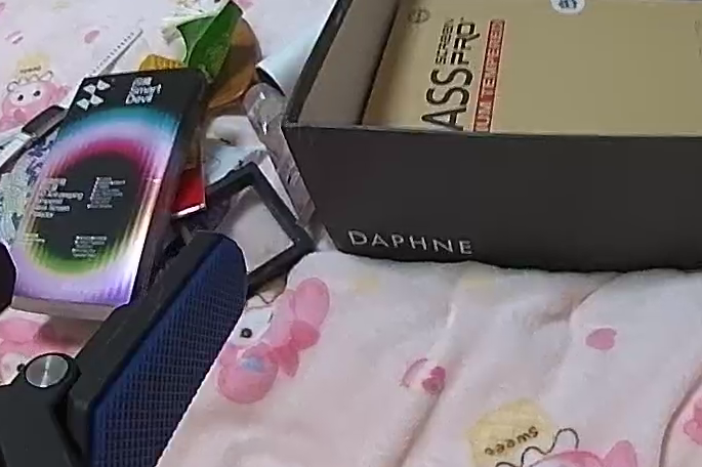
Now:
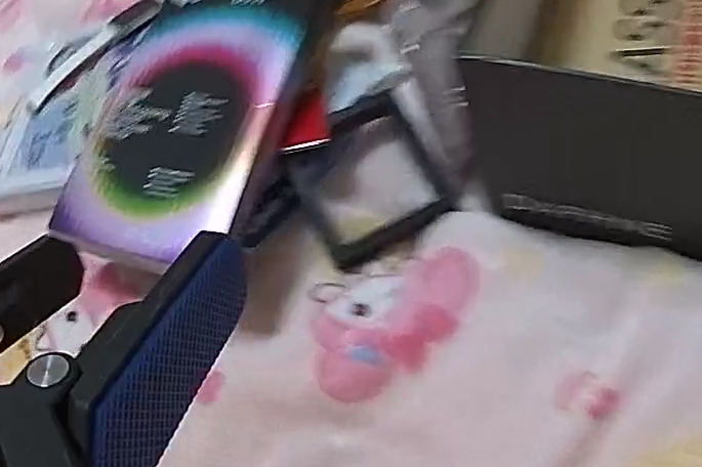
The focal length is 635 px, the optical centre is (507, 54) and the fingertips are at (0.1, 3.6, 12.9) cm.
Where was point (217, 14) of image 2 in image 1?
[112, 115]
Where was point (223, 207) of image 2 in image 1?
[133, 261]
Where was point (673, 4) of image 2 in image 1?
[471, 72]
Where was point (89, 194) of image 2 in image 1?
[27, 262]
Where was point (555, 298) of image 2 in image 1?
[394, 306]
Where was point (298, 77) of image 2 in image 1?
[179, 159]
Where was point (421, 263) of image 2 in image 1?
[290, 293]
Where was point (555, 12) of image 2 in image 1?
[377, 90]
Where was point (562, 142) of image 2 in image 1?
[373, 182]
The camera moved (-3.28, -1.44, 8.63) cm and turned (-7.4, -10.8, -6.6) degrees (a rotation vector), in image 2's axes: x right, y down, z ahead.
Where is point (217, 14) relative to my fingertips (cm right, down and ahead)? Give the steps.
Same point in image 1: (112, 115)
Lens distortion: too large to triangulate
Depth by eye ≈ 32.1 cm
Right of the camera ≈ -15.9 cm
Down from the camera ≈ -2.2 cm
From the fingertips = (right, down, depth) - fingertips = (-15.9, -2.2, 32.1) - (0.1, 3.6, 12.9) = (-16.0, -5.8, 19.2) cm
Between the fingers? no
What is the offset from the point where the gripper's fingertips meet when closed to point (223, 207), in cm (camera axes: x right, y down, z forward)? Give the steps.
Same point in image 1: (133, 261)
Lens distortion: too large to triangulate
Depth by eye ≈ 24.1 cm
Right of the camera ≈ -11.9 cm
Down from the camera ≈ 6.4 cm
From the fingertips = (right, down, depth) - fingertips = (-11.9, 6.4, 24.1) - (0.1, 3.6, 12.9) = (-12.0, 2.8, 11.2) cm
Between the fingers? no
